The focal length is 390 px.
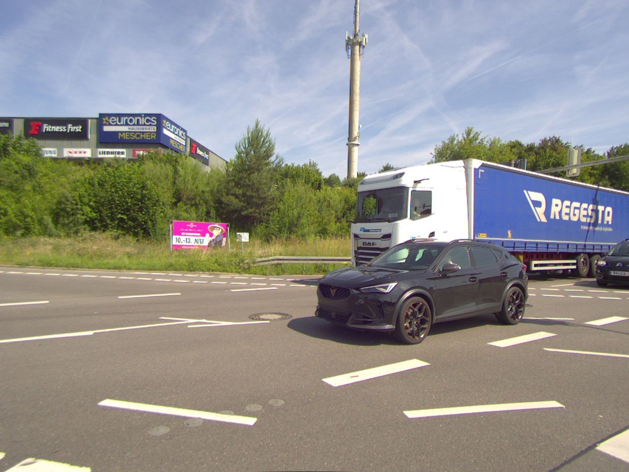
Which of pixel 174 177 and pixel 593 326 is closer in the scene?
pixel 593 326

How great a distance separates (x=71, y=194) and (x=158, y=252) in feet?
24.0

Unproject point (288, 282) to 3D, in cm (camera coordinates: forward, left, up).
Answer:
(1292, 89, -149)

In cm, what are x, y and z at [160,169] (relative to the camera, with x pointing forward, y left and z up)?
(2791, 1115, 462)

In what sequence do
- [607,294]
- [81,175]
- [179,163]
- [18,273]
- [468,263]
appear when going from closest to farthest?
1. [468,263]
2. [607,294]
3. [18,273]
4. [81,175]
5. [179,163]

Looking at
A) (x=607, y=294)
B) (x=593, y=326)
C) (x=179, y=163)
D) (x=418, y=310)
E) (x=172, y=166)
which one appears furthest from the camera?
(x=172, y=166)

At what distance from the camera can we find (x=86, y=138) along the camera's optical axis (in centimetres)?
4183

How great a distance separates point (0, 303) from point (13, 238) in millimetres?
14873

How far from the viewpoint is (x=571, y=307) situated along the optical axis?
8.74 metres

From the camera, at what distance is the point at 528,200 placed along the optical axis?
14673mm

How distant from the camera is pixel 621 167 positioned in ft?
194

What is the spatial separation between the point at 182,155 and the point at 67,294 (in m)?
19.3

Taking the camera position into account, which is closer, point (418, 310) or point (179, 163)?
point (418, 310)

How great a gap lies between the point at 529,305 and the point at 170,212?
72.4ft

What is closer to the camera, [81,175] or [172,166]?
[81,175]

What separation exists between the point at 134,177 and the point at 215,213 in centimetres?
819

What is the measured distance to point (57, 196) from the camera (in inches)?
838

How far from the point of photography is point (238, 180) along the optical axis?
2969cm

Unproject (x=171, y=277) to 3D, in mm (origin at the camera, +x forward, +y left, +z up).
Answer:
(13467, 5018, -1400)

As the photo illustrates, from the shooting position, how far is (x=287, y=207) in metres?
29.1

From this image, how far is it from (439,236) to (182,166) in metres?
21.0

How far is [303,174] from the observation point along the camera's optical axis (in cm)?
3863

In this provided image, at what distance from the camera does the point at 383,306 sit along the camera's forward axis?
5.95 m
